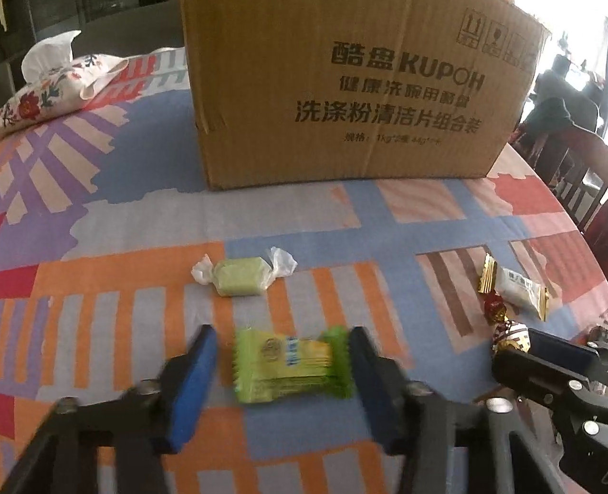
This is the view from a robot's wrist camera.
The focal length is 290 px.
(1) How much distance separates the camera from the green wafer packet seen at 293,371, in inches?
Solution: Maybe 4.2 in.
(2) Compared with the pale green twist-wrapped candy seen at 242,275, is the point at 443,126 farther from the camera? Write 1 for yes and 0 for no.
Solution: 1
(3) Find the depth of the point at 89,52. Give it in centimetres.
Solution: That's 40.1 cm.
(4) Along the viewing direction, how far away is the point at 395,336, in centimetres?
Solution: 13.1 cm.
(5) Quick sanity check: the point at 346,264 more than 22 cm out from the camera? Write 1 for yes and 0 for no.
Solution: 0
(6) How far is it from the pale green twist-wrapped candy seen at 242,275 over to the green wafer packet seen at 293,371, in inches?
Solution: Close to 2.0 in.
